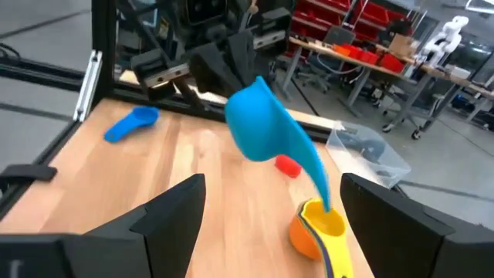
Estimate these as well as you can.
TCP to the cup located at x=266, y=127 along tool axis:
7.7 cm
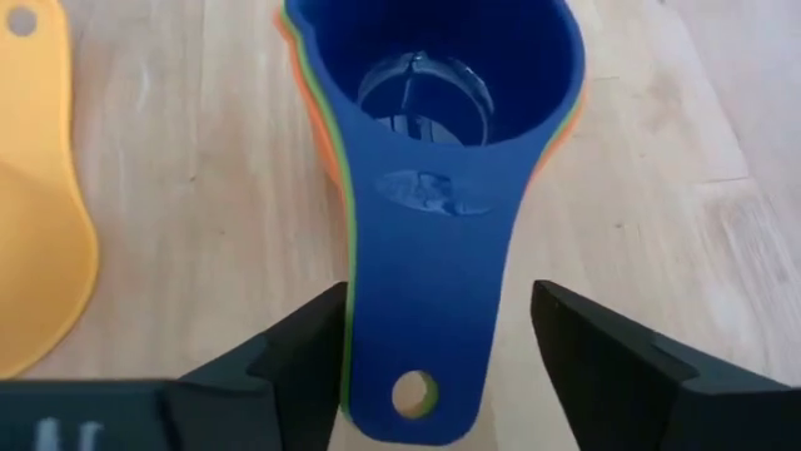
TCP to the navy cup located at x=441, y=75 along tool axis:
5.7 cm
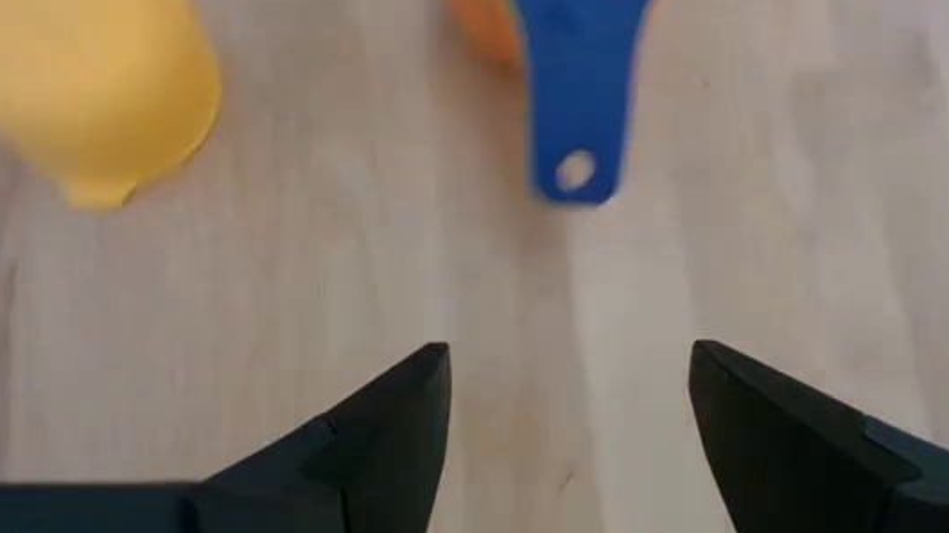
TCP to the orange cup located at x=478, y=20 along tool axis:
12.9 cm
